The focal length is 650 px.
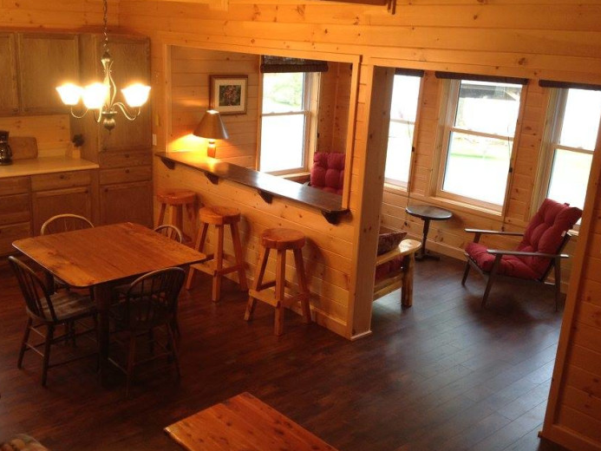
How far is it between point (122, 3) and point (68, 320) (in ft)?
12.8

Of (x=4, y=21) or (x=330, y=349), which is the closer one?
(x=330, y=349)

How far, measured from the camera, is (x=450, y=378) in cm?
439

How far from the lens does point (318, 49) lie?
4.68 metres

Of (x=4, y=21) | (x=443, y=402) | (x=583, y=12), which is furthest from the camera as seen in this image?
(x=4, y=21)

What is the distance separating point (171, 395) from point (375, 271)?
1822 mm

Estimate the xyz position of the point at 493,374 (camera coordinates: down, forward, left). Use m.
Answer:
(1.02, 4.50, -1.33)

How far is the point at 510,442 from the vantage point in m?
3.72

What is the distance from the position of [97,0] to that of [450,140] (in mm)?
3904

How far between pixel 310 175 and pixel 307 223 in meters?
2.73

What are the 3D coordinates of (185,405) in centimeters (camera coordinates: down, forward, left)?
(108, 388, 69)

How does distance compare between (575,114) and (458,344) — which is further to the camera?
(575,114)

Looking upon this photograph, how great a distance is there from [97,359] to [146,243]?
2.74 feet

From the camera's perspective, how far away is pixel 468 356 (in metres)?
4.73

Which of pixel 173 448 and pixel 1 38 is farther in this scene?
pixel 1 38

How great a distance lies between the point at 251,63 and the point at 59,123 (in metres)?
2.06

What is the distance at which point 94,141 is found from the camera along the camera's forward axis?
626 centimetres

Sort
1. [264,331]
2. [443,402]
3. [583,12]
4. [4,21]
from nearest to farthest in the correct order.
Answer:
[583,12] → [443,402] → [264,331] → [4,21]

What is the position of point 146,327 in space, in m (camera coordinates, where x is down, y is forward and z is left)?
(0.62, 3.94, 0.94)

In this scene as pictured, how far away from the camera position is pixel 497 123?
6.60 metres

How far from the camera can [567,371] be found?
3.64m

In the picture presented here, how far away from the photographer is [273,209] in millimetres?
5355

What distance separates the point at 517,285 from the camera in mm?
6223
